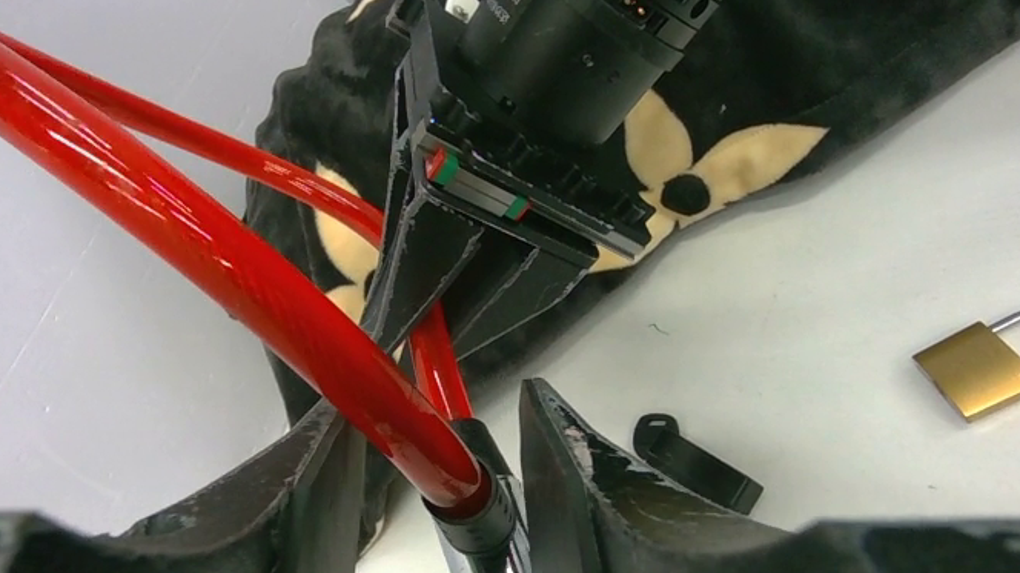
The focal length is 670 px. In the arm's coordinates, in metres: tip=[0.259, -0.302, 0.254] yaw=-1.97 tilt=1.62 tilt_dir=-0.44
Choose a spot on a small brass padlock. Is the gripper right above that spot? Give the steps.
Small brass padlock: pixel (983, 377)
Going straight down, the gripper lands at: (445, 392)
Gap right in the picture: about 0.100 m
Gap up in the picture: about 0.081 m
Picture right, in the arm's axes = (cos(yaw), sin(yaw)) = (cos(-1.97), sin(-1.97)) = (-0.389, -0.921)
Picture up, in the arm's axes = (-sin(yaw), cos(yaw)) = (0.921, -0.389)
Move = gap right * picture right + gap up * picture up = 0.100 * (-0.389, -0.921) + 0.081 * (0.921, -0.389) = (0.036, -0.124) m
New position = tip + move = (0.259, -0.302) + (0.036, -0.124) = (0.295, -0.426) m
Length of the move = sqrt(0.036^2 + (-0.124)^2) = 0.129 m
Lined up (within 0.02 m)? 0.129 >= 0.02, so no
